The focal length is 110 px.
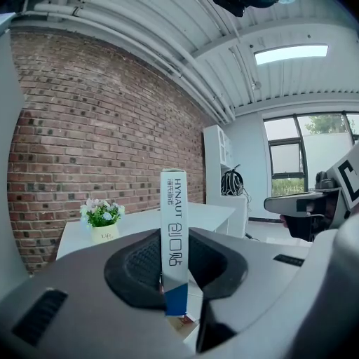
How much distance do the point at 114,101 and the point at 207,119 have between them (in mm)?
1923

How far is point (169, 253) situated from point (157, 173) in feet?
3.189

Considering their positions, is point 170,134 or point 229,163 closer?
point 170,134

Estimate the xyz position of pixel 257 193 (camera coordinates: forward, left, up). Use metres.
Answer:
(2.247, -1.876, -0.330)

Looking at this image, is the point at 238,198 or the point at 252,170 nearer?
the point at 238,198

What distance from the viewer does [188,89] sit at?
145.4cm

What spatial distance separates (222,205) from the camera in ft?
4.962

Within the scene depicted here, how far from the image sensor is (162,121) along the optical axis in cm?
107.1

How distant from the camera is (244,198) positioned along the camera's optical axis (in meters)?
1.325

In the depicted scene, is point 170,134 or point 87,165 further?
point 170,134

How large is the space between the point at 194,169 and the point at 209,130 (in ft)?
2.394

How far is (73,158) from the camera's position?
1.561 ft

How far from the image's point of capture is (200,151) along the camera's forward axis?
1708 millimetres

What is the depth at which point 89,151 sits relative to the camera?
556mm

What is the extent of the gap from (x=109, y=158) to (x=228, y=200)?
1523 mm

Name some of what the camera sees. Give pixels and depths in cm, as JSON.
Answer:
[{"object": "box", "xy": [174, 239], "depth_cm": 8.1}]

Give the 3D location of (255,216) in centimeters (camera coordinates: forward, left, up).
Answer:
(223.4, -185.8, -89.3)

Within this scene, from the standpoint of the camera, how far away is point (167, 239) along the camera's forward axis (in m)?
0.081
